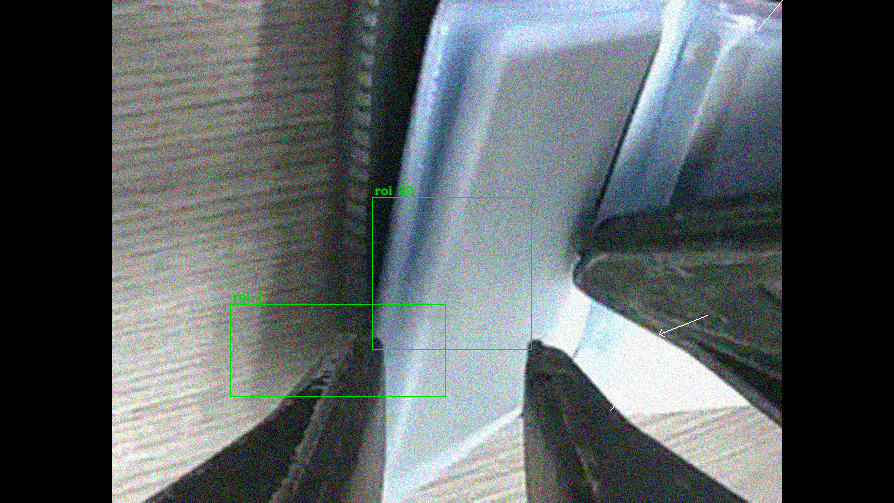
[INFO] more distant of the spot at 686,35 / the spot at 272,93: The spot at 686,35.
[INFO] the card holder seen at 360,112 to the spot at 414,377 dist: 5 centimeters.
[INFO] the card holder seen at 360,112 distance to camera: 16 centimeters.
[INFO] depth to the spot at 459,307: 18 centimeters.
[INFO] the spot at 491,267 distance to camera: 18 centimeters.
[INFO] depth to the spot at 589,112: 18 centimeters.
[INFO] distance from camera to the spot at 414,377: 18 centimeters.
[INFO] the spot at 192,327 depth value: 17 centimeters.
